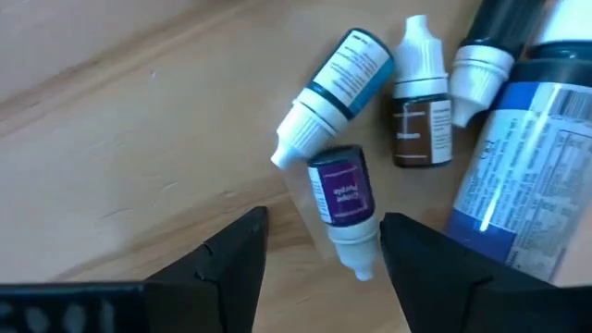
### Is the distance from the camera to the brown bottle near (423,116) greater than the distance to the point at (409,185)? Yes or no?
No

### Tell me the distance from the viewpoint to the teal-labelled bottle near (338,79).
Looks like 9.4 centimetres.

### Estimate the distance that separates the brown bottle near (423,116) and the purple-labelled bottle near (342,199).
Around 3.9 centimetres.

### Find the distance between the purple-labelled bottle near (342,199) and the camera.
9.8 centimetres.

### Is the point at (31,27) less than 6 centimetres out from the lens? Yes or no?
No

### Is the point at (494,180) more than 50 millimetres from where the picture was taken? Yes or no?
Yes

